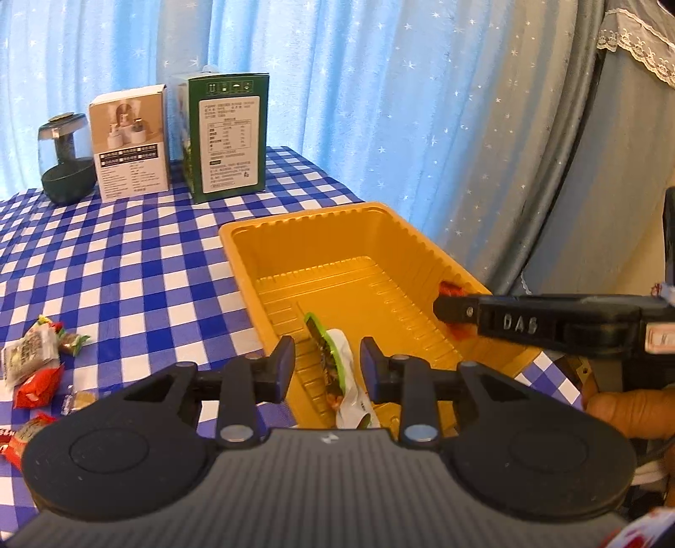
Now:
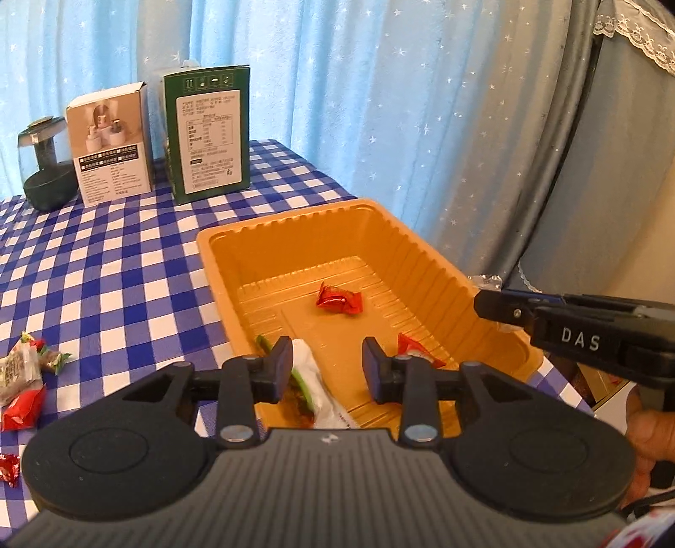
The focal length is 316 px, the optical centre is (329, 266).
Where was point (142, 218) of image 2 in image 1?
[161, 214]
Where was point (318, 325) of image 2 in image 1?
[330, 318]
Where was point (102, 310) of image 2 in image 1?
[122, 297]
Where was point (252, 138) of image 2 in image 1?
[267, 144]
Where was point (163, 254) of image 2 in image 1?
[182, 248]
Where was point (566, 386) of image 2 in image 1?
[563, 383]
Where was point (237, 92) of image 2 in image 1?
[257, 98]
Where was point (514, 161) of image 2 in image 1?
[518, 173]
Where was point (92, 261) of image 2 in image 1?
[111, 252]
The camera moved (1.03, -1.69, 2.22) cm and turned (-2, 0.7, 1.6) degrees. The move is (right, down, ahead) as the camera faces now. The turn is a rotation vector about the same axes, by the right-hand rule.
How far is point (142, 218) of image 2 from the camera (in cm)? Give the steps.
Match in image 1: (161, 214)
Lens distortion: too large to triangulate
Depth ~ 41.1 cm
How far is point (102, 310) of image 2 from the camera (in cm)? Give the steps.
Match in image 1: (122, 297)
Lens distortion: too large to triangulate
Depth ~ 27.8 cm
